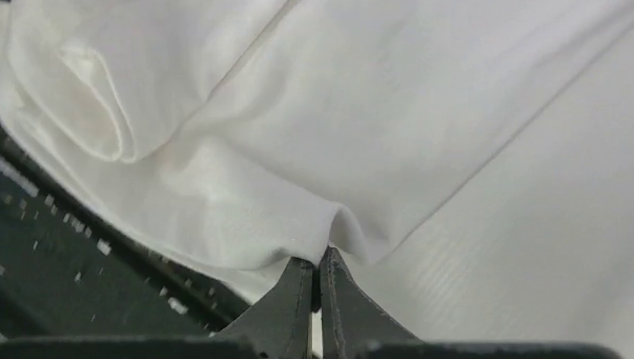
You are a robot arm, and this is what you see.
the spot at (499, 156) depth estimate: 176 millimetres
the spot at (243, 322) depth estimate: 85 millimetres
the spot at (611, 100) depth estimate: 171 millimetres
the spot at (631, 261) depth estimate: 168 millimetres
